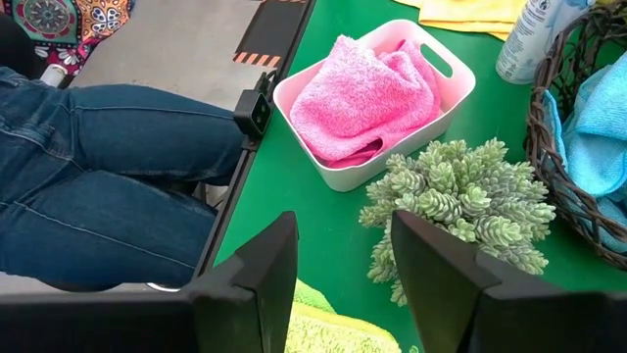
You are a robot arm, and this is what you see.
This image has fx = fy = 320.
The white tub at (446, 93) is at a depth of 374mm.
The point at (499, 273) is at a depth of 63mm.
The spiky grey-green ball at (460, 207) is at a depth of 229mm.
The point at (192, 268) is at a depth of 555mm.
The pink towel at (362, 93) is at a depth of 325mm.
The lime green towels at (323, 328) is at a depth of 185mm.
